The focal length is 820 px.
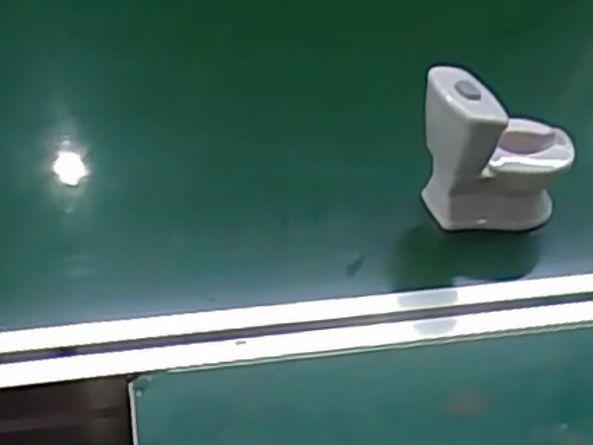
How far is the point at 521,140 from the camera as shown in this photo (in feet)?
1.791

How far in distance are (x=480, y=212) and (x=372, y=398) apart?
0.476 feet

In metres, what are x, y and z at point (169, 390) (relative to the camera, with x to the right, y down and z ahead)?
(-0.065, 0.086, 0.419)

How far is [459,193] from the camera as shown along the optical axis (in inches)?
20.84

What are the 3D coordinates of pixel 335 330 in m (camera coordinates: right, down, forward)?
(0.022, 0.061, 0.460)

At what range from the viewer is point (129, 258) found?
0.771 meters

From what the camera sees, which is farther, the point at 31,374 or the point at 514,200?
the point at 514,200

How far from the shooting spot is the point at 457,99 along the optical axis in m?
0.512

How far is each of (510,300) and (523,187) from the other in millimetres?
85

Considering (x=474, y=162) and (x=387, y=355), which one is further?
(x=474, y=162)

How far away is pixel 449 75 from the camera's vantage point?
0.517m

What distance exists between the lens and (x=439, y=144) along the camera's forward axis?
533mm

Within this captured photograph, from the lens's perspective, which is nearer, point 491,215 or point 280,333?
point 280,333

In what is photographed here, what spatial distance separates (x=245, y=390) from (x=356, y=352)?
0.064 metres

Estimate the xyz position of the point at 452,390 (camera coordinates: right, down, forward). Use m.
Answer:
(0.098, 0.106, 0.513)

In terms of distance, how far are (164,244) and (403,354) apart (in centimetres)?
33.2

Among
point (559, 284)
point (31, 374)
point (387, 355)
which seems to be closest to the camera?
point (31, 374)

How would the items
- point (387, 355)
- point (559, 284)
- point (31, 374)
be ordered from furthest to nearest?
point (559, 284)
point (387, 355)
point (31, 374)

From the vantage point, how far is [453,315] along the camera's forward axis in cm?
47.5

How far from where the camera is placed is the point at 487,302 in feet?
1.599

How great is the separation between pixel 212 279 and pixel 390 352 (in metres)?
0.314

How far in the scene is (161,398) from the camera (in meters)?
0.423

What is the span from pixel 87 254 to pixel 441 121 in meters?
0.424
